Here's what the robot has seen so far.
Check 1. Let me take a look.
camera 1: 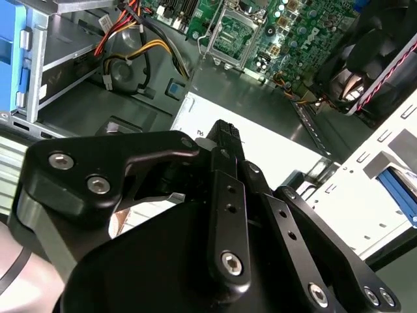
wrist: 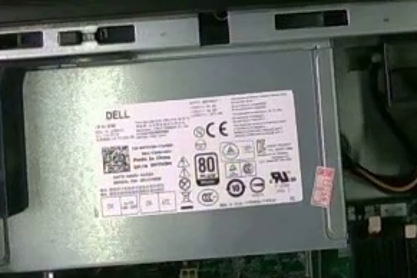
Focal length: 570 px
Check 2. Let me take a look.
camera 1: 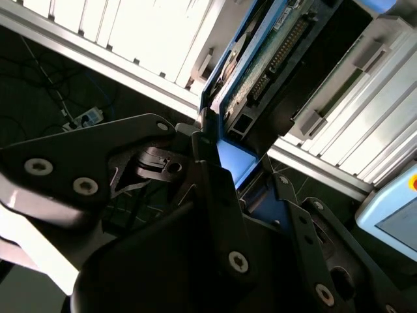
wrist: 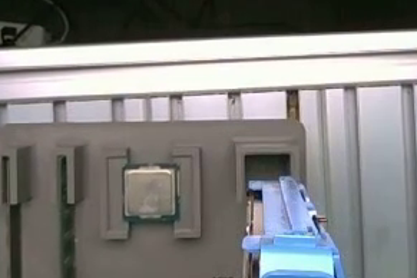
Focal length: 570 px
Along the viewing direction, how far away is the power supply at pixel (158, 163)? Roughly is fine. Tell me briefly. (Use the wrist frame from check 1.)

Somewhere near 21 cm.

